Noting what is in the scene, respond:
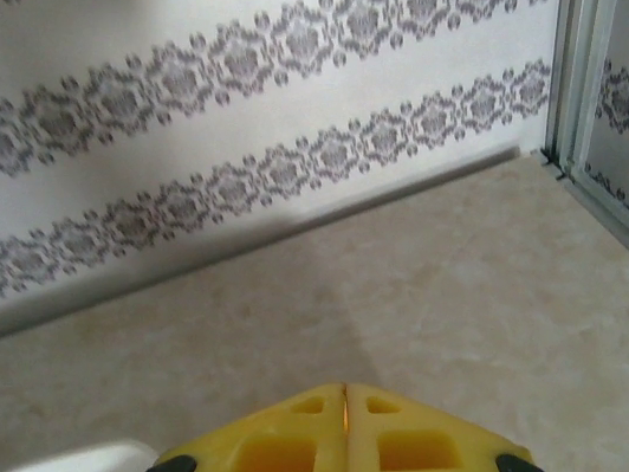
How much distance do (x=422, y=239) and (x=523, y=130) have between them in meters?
0.198

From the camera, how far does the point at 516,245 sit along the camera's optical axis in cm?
45.7

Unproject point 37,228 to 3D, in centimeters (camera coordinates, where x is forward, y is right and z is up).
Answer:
(50.1, -29.1, 0.8)

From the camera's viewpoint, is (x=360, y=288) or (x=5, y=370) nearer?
(x=360, y=288)

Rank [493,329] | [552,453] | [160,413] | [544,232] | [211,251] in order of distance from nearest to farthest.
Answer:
[552,453] < [493,329] < [160,413] < [544,232] < [211,251]

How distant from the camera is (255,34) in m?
0.419

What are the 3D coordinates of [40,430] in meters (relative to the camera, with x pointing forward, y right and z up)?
(0.451, -0.258, -0.183)

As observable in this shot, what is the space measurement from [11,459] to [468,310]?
44.0 cm

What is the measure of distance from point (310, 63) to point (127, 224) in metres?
0.264

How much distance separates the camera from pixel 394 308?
17.47 inches

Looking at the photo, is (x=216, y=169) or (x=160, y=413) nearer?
(x=160, y=413)

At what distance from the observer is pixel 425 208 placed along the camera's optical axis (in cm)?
52.6

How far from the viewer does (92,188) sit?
1.589ft

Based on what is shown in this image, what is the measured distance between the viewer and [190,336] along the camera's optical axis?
1.587ft

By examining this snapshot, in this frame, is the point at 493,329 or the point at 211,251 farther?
the point at 211,251

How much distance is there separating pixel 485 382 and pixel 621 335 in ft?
0.391

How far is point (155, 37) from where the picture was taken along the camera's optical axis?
1.326ft

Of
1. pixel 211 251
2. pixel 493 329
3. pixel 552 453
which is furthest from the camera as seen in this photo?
pixel 211 251

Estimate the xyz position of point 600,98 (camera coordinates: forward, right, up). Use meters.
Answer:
(0.488, 0.313, 0.150)

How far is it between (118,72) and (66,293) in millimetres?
286

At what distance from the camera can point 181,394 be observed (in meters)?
0.438

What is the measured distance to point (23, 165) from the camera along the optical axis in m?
0.454

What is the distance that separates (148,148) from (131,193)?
0.058m
